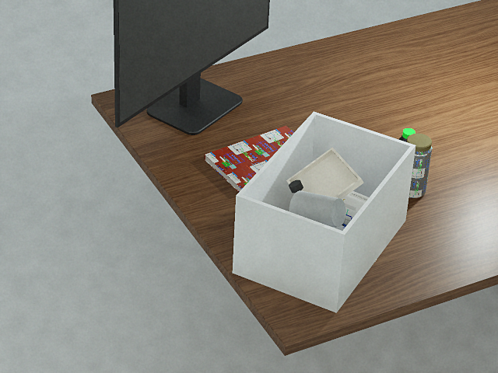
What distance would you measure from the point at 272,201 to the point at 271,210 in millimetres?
219

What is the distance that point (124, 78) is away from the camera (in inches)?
138.68

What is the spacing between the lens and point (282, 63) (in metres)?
4.039

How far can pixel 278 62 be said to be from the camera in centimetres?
404.1

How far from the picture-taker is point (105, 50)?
550.1 centimetres

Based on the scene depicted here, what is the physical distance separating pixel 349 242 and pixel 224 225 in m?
0.412

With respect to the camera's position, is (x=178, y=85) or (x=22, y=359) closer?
(x=178, y=85)

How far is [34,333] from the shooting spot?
13.974 feet

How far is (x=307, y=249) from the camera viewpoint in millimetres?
3173

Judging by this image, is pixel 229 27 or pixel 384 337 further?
pixel 384 337

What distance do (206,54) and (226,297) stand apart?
925mm

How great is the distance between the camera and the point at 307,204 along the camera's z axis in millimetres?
3162

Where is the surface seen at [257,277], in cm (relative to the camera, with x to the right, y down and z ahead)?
(2.0, 20.2, 329.2)

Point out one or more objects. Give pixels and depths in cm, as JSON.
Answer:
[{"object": "cup", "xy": [318, 208], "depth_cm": 314.8}, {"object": "tray", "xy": [328, 176], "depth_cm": 332.4}]

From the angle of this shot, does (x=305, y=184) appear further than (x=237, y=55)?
No

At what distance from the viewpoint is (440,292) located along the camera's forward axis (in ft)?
10.833

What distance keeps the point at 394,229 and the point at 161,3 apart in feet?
2.531

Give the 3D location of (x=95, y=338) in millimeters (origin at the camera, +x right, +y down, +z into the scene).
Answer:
(-442, 438, 4254)
